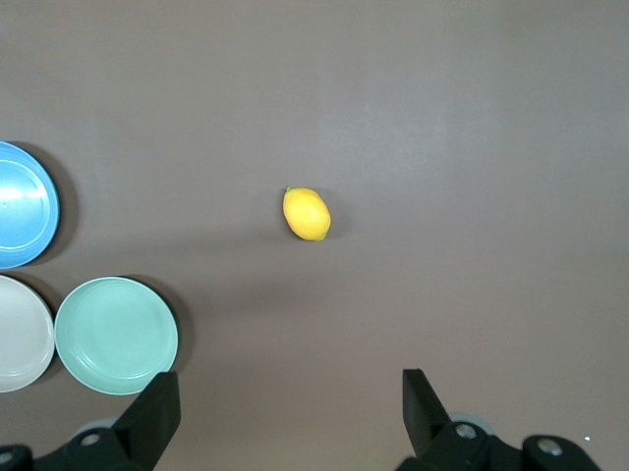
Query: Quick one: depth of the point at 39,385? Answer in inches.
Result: Its depth is about 25.3 inches.
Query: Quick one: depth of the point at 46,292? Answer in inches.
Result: Its depth is about 24.4 inches.
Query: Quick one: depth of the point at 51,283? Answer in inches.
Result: Its depth is about 24.3 inches.
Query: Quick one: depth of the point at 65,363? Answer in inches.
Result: Its depth is about 24.0 inches.
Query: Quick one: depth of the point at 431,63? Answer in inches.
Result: Its depth is about 21.9 inches.
